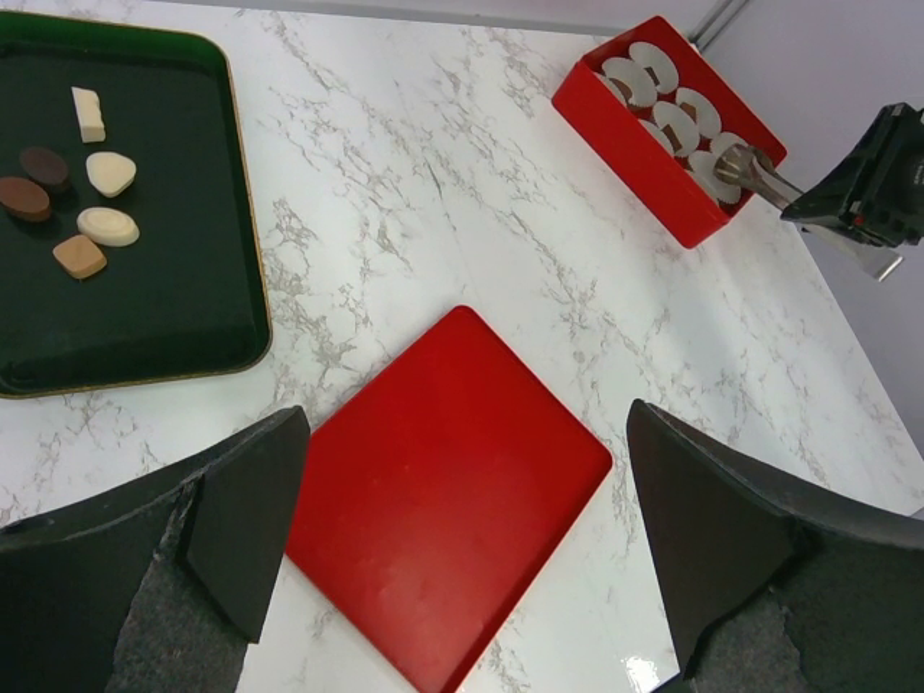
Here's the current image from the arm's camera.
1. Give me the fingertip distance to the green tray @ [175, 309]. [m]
0.347 meters
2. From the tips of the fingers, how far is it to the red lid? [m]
0.312 meters
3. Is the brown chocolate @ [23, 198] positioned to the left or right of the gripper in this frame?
left
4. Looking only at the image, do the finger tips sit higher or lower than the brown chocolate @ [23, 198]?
lower
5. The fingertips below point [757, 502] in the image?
no
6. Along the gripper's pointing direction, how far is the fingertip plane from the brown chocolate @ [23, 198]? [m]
0.246 meters
